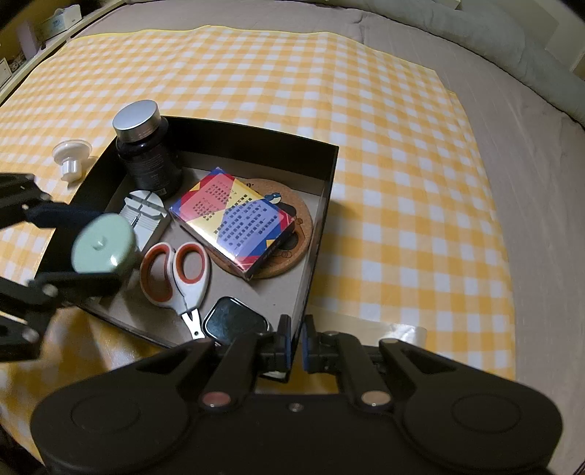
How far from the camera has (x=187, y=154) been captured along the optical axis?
0.736 ft

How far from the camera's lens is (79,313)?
176 millimetres

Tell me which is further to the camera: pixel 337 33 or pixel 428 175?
pixel 337 33

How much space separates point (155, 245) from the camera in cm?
19.9

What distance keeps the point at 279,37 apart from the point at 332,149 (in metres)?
0.40

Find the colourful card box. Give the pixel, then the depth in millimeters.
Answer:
[232, 219], 195 millimeters

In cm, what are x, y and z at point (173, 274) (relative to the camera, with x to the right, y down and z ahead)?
(-9.7, 1.9, 19.4)

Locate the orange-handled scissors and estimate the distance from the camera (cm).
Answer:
(175, 271), 19.4 cm

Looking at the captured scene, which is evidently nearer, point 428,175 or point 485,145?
point 428,175

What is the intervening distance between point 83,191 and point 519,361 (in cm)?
45.1

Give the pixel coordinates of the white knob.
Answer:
(70, 157)

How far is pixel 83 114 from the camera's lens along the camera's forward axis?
26.8 centimetres

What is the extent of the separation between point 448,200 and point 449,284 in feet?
0.34

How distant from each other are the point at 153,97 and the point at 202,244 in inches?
10.26

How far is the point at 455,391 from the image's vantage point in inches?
2.05

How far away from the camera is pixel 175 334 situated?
0.18 m

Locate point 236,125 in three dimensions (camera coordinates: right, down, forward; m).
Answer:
(-0.049, -0.097, 0.192)

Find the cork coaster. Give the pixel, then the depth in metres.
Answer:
[292,233], 0.217 metres

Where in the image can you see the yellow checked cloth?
(402,183)

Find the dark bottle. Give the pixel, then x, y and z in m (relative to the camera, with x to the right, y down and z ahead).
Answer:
[146, 154], at (-0.120, -0.075, 0.179)

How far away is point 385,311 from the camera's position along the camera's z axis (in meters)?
0.21

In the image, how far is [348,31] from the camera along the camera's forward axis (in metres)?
0.47

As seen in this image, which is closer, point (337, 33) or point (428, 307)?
point (428, 307)
